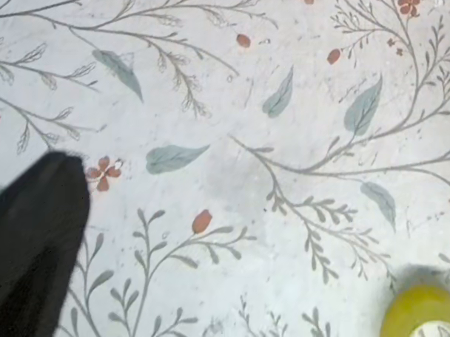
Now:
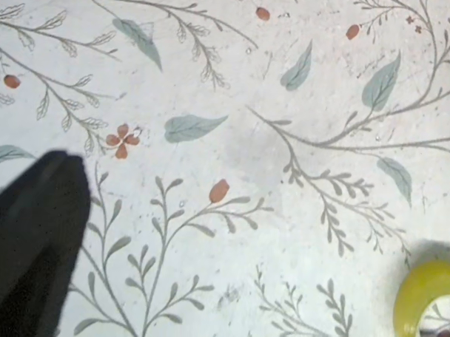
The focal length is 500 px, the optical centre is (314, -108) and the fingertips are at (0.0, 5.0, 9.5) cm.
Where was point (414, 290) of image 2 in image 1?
[400, 316]
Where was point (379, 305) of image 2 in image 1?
[365, 333]
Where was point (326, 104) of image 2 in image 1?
[308, 130]
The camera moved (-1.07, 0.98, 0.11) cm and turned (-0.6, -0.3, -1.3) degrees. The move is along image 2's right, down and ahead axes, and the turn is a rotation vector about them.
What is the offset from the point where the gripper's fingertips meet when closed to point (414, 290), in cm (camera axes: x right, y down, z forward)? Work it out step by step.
Match in image 1: (400, 316)
Lens distortion: small
With the camera's turn undone = (400, 316) rotated by (0.6, 0.3, 1.3) degrees = (392, 309)
Shift in x = 392 − 414 = -22 px
Pixels from centre = 392 − 314 = 78 px
Depth = (focal length × move right − pixels from centre × move ahead) ÷ shift = (500 × (-1.07) − 78 × 0.11) ÷ (-22) = (-535 − 8.58) ÷ (-22) = -543.58 ÷ (-22) = 24.7 cm
Right of the camera ≈ 5.0 cm
Down from the camera ≈ 18.5 cm
From the fingertips = (right, down, depth) − fingertips = (5.0, 18.5, 24.7) − (0.0, 5.0, 9.5) = (5.0, 13.5, 15.2) cm
Between the fingers? no
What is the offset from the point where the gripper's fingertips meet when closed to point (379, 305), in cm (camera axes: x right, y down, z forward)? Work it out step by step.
Match in image 1: (365, 333)
Lens distortion: small
With the camera's turn undone = (365, 333) rotated by (0.6, 0.3, 1.3) degrees = (357, 325)
Shift in x = 357 − 379 = -22 px
Pixels from centre = 357 − 314 = 43 px
Depth = (focal length × move right − pixels from centre × move ahead) ÷ shift = (500 × (-1.07) − 43 × 0.11) ÷ (-22) = (-535 − 4.73) ÷ (-22) = -539.73 ÷ (-22) = 24.5 cm
Right of the camera ≈ 3.2 cm
Down from the camera ≈ 19.1 cm
From the fingertips = (right, down, depth) − fingertips = (3.2, 19.1, 24.5) − (0.0, 5.0, 9.5) = (3.2, 14.1, 15.0) cm
Between the fingers? no
